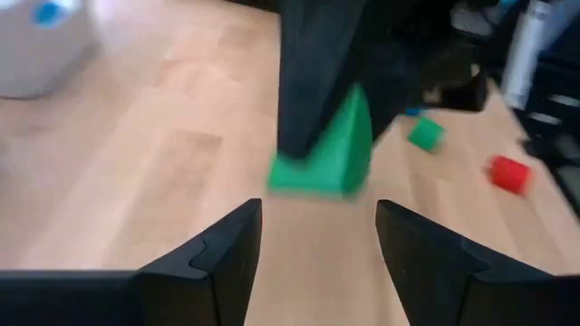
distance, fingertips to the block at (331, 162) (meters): 0.025
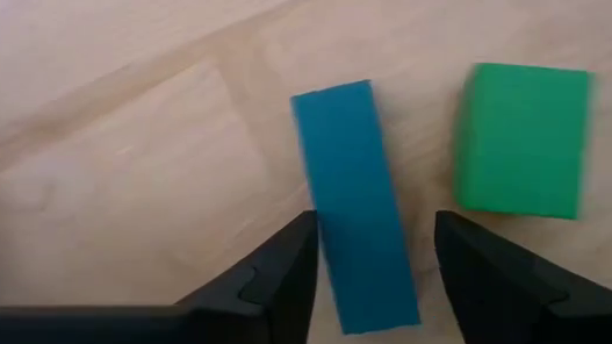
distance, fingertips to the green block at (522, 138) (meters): 0.047
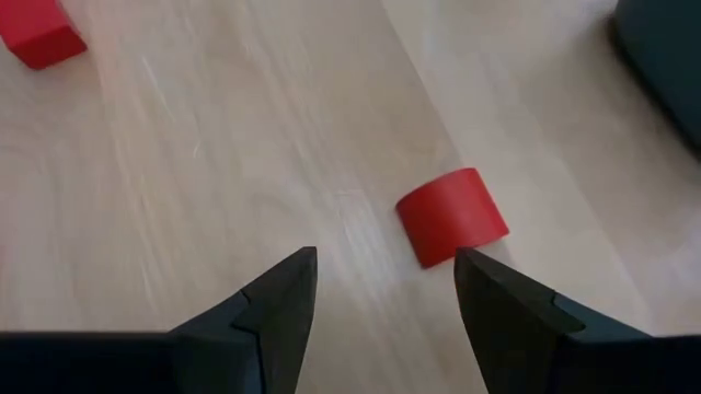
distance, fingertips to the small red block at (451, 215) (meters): 0.036
